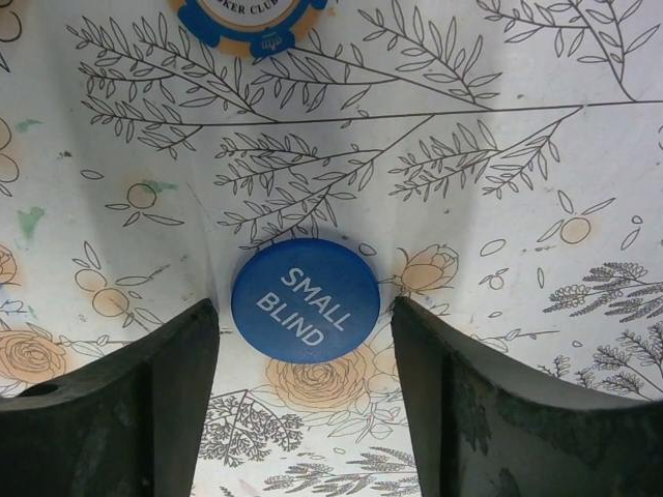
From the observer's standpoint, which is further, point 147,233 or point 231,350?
point 231,350

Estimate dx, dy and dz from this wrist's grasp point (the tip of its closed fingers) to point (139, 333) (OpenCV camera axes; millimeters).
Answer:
(-58, 10, 3)

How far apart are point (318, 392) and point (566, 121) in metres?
0.123

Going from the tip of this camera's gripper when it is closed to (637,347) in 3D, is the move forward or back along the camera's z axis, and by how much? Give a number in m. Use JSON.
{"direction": "forward", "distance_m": 0.020}

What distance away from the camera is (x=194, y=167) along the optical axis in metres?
0.124

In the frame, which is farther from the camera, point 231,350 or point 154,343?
point 231,350

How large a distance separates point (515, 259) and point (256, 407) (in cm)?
10.9

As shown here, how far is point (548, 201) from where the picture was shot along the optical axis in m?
0.137

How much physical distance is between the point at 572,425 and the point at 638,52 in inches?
4.37

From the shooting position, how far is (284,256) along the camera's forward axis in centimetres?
13.8

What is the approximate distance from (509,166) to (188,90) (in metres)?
0.091

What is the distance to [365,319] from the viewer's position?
5.89 inches

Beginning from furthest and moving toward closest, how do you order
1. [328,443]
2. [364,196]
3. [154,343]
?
[328,443]
[364,196]
[154,343]

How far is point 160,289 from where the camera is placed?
5.66 inches

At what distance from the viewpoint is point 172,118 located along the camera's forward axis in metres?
0.118

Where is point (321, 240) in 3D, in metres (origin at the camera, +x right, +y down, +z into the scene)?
(-0.003, -0.002, 0.138)

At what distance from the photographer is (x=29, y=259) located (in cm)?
13.5

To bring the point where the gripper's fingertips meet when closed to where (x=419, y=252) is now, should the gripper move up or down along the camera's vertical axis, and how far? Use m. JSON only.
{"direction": "up", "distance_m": 0.019}

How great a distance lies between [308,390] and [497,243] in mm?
87

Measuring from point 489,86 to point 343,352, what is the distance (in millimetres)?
94

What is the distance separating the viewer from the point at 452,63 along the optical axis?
0.380 ft

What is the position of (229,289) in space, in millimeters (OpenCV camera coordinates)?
(-34, 13, 145)

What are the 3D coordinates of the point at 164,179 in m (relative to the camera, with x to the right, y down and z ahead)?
(-0.048, -0.020, 0.126)

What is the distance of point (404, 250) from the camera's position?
142mm

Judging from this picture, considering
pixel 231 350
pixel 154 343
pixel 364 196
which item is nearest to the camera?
pixel 154 343

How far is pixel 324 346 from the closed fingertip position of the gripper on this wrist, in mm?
16

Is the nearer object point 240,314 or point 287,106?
point 287,106
